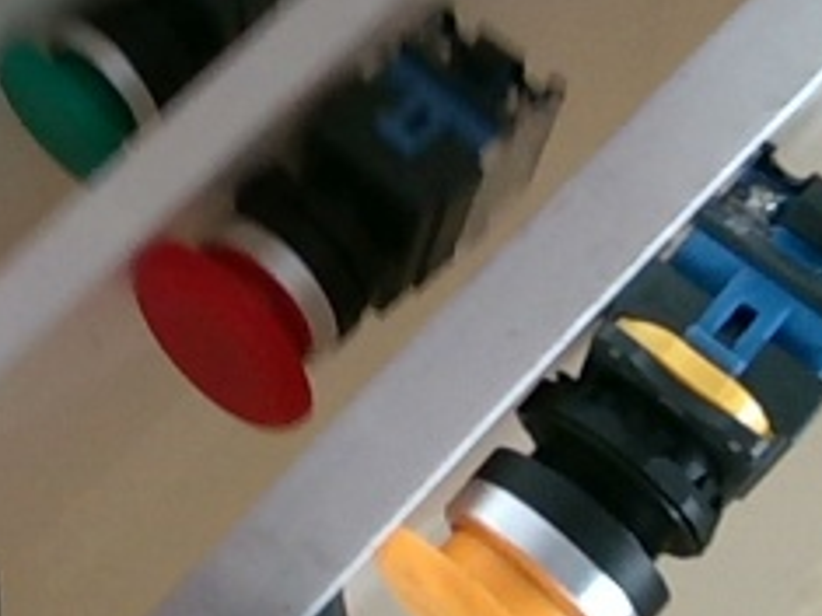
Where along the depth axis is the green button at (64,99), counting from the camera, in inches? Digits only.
10.9
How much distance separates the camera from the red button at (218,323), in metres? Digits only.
0.221
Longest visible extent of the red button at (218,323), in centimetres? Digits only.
3.7
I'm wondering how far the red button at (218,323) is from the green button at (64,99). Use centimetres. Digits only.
7.3
